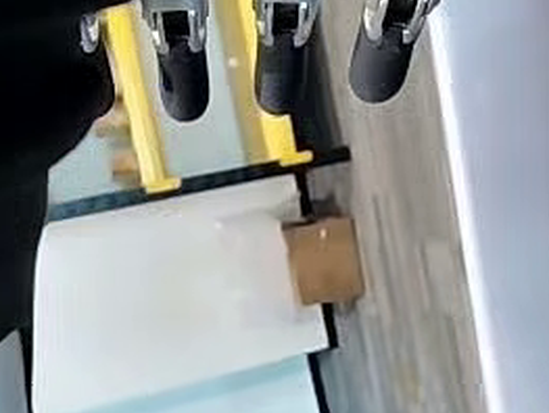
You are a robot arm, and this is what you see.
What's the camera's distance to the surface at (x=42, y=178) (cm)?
6.5 cm.
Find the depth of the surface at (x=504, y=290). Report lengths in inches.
15.8 in.
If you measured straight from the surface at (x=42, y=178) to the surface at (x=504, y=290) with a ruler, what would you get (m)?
0.375 m.
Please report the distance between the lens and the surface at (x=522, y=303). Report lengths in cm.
40.3 cm.
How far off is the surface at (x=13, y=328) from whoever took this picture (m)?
0.070 m.
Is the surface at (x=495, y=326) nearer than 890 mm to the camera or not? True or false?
True.
